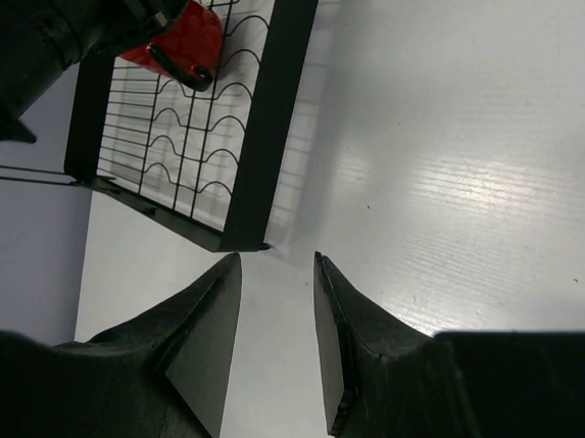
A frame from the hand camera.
For this photo, is pixel x=105, y=277 or pixel x=237, y=247 closer to the camera?
A: pixel x=105, y=277
B: pixel x=237, y=247
B
From the camera's point of view, which is nearer: pixel x=194, y=377 or pixel x=194, y=155?
A: pixel x=194, y=377
B: pixel x=194, y=155
A
What's the distance from my viewpoint to pixel x=18, y=301?
A: 283 mm
B: 1058 mm
C: 682 mm
D: 440 mm
C
how far is it pixel x=194, y=155 to pixel x=18, y=301
A: 885 mm
B: 467 mm
B
How much distance separates the camera from pixel x=144, y=289?
A: 569 mm
B: 1149 mm
A
Pixel x=237, y=247 and pixel x=491, y=102: distance?
A: 893 mm
B: 456 mm
C: 233 mm
C
Range to pixel x=491, y=102?
A: 277 mm
B: 564 mm
C: 136 mm
A
Estimate the true distance between pixel x=105, y=277 and pixel x=144, y=289.
A: 90 mm
B: 177 mm
C: 64 mm
D: 126 mm
D
